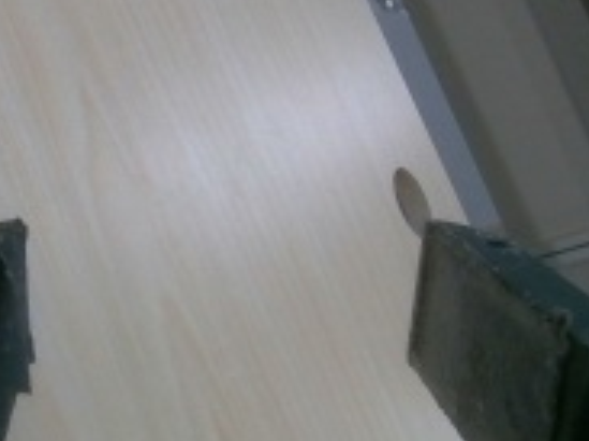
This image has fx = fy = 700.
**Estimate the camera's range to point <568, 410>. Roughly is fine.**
around 77 millimeters

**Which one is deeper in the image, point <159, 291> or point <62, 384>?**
point <159, 291>

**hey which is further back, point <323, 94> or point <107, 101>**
point <323, 94>

